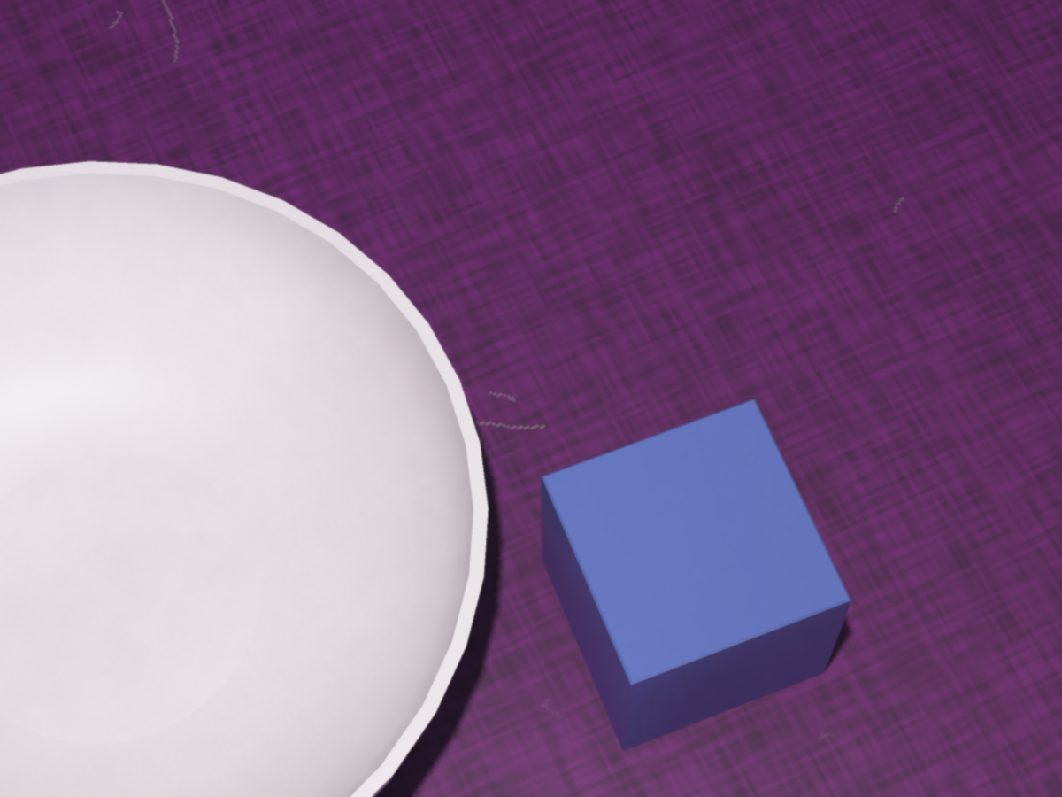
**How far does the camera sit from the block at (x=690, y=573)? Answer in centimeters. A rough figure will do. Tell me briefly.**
It's about 46cm away.

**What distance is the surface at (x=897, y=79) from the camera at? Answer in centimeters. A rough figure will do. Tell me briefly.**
It's 57cm away.

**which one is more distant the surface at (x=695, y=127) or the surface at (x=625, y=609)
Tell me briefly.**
The surface at (x=695, y=127).

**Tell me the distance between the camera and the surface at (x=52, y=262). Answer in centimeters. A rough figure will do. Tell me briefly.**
52cm from the camera.

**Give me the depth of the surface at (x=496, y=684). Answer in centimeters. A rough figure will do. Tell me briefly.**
That's 51cm.

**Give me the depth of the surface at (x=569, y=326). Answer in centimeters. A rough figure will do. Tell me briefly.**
The depth is 54cm.

